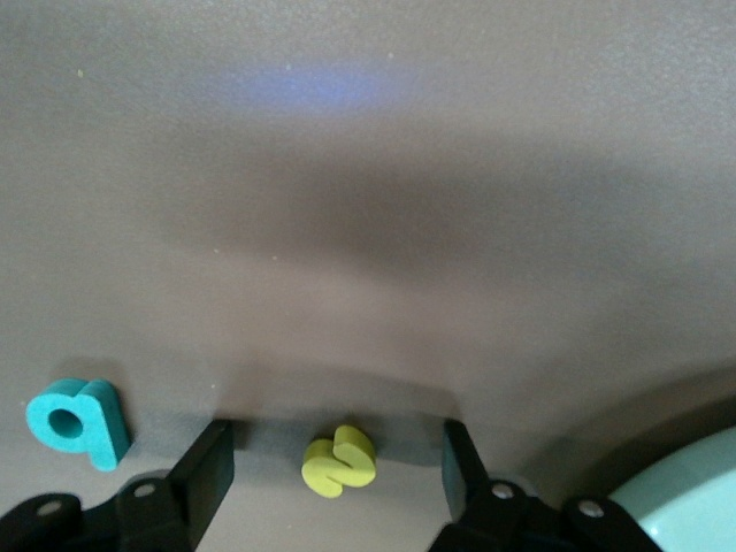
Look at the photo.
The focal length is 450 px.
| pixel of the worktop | <381, 173> |
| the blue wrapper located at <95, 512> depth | No blue wrapper visible. |
